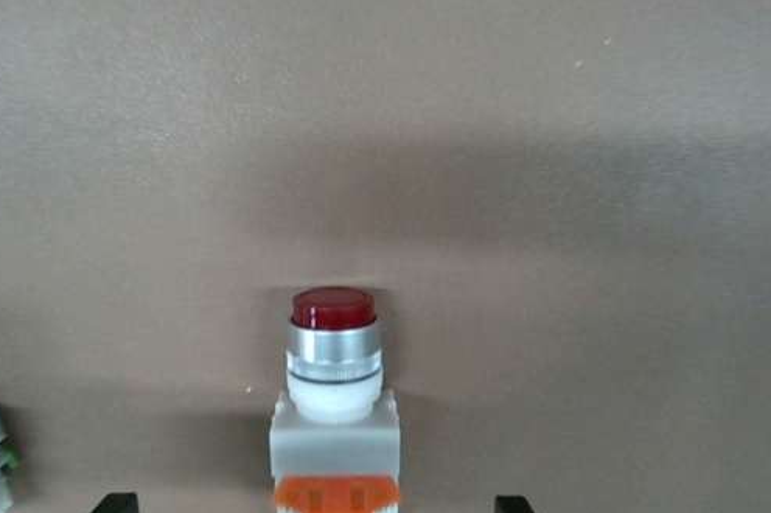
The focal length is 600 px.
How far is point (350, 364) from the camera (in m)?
0.166
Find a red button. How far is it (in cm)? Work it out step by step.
Pixel: (330, 310)
Opposite edges: (294, 308), (373, 308)
Size in the image = 373 - 294 = 79 px
Physical size ≈ 2.2 cm
Distance from the camera = focal length * physical size / size in the image = 600 * 2.2 / 79 = 16.7 cm
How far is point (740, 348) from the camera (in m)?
0.194
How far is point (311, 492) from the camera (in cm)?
17.2
